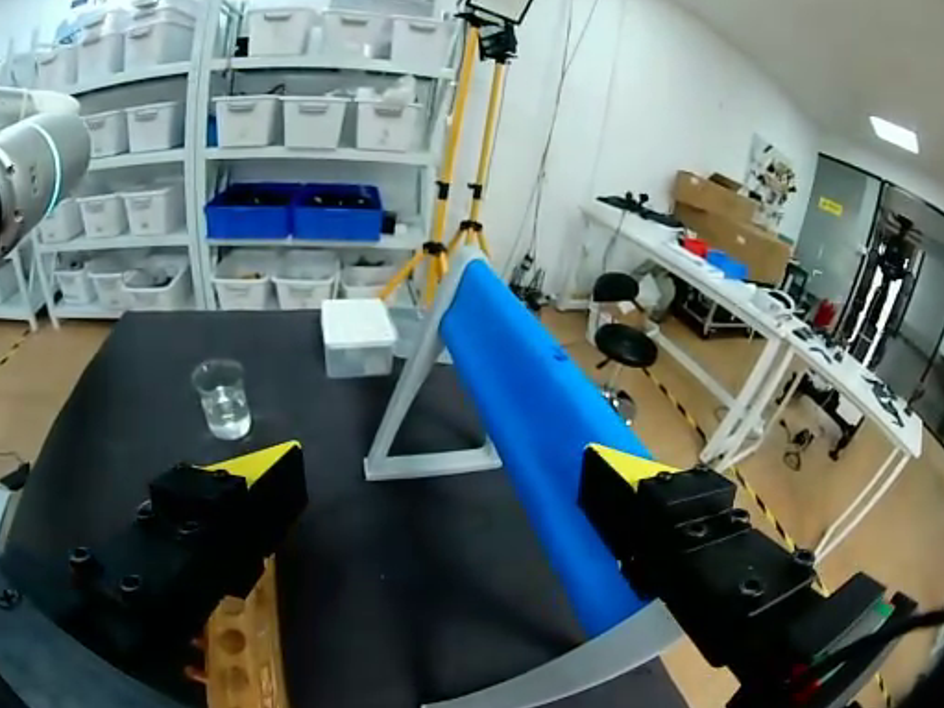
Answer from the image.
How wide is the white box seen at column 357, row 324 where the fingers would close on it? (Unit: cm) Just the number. 10.3
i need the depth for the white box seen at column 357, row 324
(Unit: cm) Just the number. 57.7
